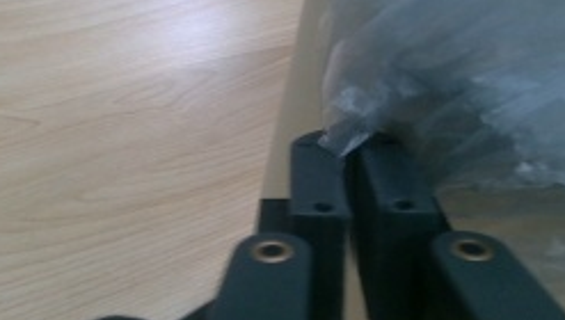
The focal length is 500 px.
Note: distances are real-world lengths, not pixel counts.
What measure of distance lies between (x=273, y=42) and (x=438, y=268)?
27.2 centimetres

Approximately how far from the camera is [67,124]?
9.48 inches

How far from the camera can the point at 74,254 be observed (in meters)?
0.199

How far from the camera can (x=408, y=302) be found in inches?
3.13

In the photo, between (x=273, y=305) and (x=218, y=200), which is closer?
(x=273, y=305)

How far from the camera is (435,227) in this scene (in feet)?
0.250

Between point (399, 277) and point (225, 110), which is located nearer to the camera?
point (399, 277)

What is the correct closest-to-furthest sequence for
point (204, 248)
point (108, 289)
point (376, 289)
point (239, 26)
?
point (376, 289)
point (108, 289)
point (204, 248)
point (239, 26)

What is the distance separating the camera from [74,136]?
23.7cm

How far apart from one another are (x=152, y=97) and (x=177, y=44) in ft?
0.162

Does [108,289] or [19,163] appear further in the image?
[19,163]

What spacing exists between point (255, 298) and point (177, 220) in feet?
0.539

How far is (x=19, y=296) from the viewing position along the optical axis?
7.25 inches

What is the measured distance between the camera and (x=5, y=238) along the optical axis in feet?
0.647

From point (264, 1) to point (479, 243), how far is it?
0.311 meters

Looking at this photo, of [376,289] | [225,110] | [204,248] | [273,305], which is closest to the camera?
[273,305]

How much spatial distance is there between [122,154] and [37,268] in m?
0.065

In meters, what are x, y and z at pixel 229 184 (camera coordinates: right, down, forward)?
(-0.025, 0.011, 0.239)

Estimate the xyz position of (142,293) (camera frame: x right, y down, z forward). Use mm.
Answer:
(-54, 52, 195)

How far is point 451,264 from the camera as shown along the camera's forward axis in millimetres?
67

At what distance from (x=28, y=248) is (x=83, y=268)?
2.3cm

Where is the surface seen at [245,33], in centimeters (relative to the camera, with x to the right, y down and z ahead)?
(-2.4, -8.3, 32.2)

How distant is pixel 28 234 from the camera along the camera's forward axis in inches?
7.89
